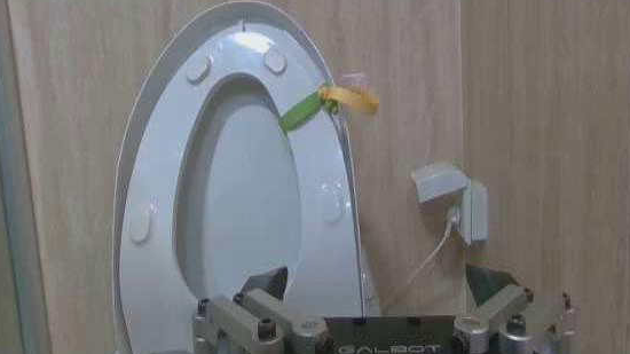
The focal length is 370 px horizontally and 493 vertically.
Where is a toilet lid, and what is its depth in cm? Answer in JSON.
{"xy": [225, 198], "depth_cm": 63.3}
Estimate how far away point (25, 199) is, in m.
0.870
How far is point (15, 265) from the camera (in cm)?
86.2
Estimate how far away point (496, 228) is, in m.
0.773
